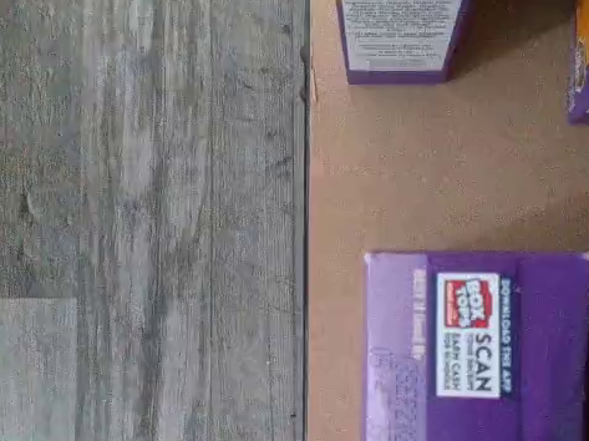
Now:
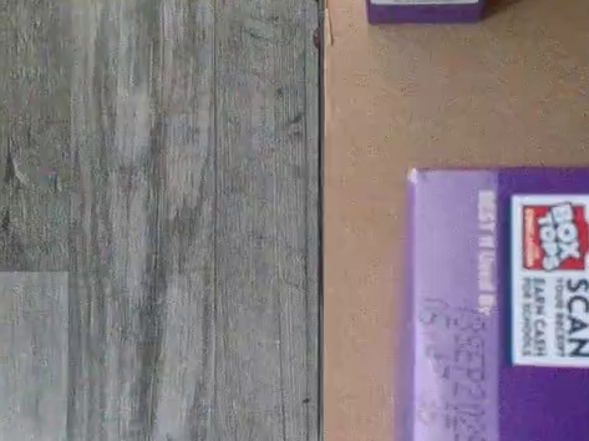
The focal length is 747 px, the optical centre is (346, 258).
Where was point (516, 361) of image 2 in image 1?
[439, 394]
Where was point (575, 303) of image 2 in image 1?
[481, 351]
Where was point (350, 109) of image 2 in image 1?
[332, 158]
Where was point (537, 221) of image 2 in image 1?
[455, 291]
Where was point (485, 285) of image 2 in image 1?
[418, 338]
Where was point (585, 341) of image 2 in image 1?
[488, 379]
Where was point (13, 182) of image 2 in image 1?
[26, 217]
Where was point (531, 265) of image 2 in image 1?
[450, 324]
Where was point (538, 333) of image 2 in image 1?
[455, 373]
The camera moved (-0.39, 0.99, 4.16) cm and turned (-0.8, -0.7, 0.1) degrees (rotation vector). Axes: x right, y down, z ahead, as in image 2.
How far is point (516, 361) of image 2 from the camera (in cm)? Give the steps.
Match in image 1: (439, 394)
Lens distortion: small
With the camera's turn undone = (439, 394) rotated by (0.8, 0.7, -0.1) degrees = (448, 383)
Parallax in x = 448 − 516 = -68 px
Pixels from centre = 448 − 346 = 102 px
Depth = (focal length × move right − pixels from centre × move ahead) ÷ parallax = (747 × (-0.39) − 102 × 4.16) ÷ (-68) = (-291.33 − 424.32) ÷ (-68) = -715.65 ÷ (-68) = 10.5 cm
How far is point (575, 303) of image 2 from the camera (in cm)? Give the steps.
Match in image 1: (481, 351)
Lens distortion: small
With the camera's turn undone = (481, 351) rotated by (0.8, 0.7, -0.1) degrees = (490, 340)
Parallax in x = 490 − 575 = -85 px
Pixels from centre = 490 − 346 = 144 px
Depth = (focal length × move right − pixels from centre × move ahead) ÷ parallax = (747 × (-0.39) − 144 × 4.16) ÷ (-85) = (-291.33 − 599.04) ÷ (-85) = -890.37 ÷ (-85) = 10.5 cm
